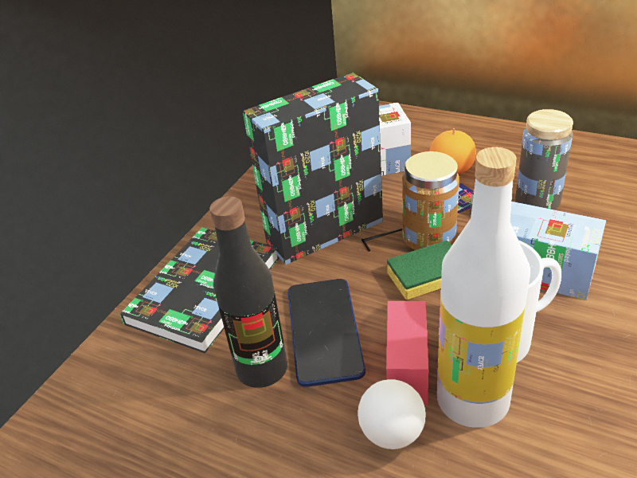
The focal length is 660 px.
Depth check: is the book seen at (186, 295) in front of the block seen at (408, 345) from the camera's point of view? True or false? False.
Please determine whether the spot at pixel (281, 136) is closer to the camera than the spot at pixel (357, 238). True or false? True.
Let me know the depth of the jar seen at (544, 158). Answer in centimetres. 86.9 cm.
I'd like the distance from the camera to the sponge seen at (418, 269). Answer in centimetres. 82.9 cm.
